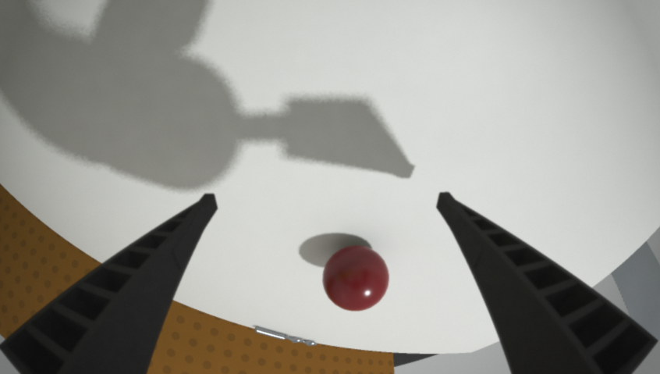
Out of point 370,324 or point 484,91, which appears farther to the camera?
point 370,324

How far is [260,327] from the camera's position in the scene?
10.77 inches

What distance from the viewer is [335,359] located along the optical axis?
1.910 feet

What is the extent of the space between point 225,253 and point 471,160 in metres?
0.166

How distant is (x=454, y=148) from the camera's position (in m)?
0.107

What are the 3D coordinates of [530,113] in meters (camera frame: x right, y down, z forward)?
(0.095, -0.035, 0.091)

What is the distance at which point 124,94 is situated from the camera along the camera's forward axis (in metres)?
0.088

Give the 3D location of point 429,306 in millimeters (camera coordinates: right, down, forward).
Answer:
(101, 121, 225)

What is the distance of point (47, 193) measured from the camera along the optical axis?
137 mm

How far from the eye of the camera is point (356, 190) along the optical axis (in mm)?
125

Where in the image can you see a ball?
[356, 278]

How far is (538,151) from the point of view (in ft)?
0.340

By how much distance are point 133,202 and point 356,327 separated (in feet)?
0.844

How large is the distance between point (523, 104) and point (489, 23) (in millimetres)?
42

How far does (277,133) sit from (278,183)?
28 millimetres

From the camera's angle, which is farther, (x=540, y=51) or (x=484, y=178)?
(x=484, y=178)

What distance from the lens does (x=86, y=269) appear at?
14.24 inches

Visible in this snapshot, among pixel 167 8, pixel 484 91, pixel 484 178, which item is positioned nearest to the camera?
pixel 167 8
